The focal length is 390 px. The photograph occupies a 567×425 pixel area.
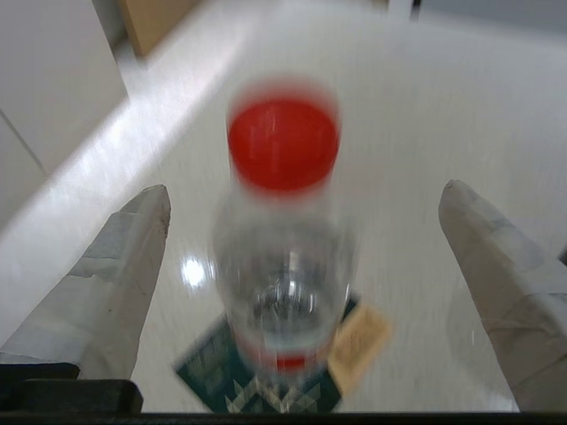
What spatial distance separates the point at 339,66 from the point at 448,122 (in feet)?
0.510

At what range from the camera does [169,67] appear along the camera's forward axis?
6.313ft

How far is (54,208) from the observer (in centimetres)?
135.3

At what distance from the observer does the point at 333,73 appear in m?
0.487

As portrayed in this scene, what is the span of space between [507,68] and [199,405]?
0.519 m

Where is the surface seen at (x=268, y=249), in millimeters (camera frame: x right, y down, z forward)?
(-6, 14, 144)

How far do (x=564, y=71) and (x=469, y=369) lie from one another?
0.419 metres

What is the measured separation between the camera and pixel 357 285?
31.2cm

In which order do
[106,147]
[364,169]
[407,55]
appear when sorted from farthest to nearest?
[106,147] → [407,55] → [364,169]

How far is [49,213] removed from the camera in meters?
1.341

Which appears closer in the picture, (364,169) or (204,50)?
(364,169)

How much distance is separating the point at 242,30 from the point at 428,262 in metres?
2.026

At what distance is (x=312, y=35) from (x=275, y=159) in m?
0.489

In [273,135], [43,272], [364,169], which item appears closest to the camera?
[273,135]

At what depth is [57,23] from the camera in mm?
1330

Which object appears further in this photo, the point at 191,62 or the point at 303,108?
the point at 191,62

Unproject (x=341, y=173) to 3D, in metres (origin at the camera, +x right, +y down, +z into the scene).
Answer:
(0.058, -0.039, 0.385)

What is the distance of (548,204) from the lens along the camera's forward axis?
363 mm

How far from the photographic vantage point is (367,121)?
432mm

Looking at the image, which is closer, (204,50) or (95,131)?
(95,131)

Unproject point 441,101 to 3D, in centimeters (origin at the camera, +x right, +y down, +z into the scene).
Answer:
(18.4, -13.0, 45.3)

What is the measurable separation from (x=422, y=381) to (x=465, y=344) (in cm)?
4.6

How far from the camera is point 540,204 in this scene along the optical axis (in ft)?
1.190
